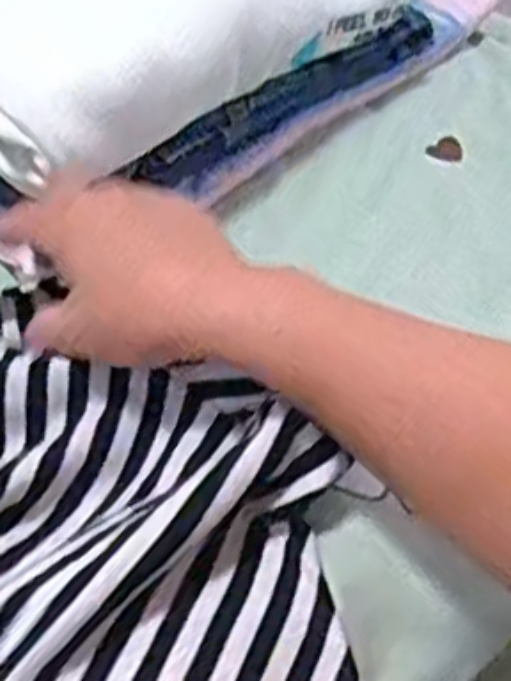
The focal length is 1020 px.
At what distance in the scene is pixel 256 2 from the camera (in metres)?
0.578

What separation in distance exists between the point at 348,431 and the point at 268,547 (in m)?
0.066

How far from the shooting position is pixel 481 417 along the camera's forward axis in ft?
1.229

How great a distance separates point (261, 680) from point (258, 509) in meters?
0.070

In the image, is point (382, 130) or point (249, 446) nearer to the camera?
point (249, 446)

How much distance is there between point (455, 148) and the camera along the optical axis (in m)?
0.641

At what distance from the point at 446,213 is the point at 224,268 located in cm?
21.8

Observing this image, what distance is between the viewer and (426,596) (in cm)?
43.1

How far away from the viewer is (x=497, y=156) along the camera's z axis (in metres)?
0.634

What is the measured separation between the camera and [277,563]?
424 mm

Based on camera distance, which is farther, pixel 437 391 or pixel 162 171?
pixel 162 171

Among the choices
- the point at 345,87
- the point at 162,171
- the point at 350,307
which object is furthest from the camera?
the point at 345,87

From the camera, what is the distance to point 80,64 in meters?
0.546

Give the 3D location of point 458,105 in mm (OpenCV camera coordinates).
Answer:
(129, -147, 667)

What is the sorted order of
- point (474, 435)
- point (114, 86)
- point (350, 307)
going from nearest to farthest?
point (474, 435) < point (350, 307) < point (114, 86)

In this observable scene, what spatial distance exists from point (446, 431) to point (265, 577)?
10.3 centimetres

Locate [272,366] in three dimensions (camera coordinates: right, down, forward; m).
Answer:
(0.007, 0.011, 0.409)

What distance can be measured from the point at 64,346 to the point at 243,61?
0.211 m

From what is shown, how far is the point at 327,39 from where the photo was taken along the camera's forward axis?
0.617 m

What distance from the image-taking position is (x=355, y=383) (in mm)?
393

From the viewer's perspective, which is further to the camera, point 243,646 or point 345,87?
point 345,87

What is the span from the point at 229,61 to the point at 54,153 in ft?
0.396

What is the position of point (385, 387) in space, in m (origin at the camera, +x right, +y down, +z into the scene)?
(0.050, 0.018, 0.389)
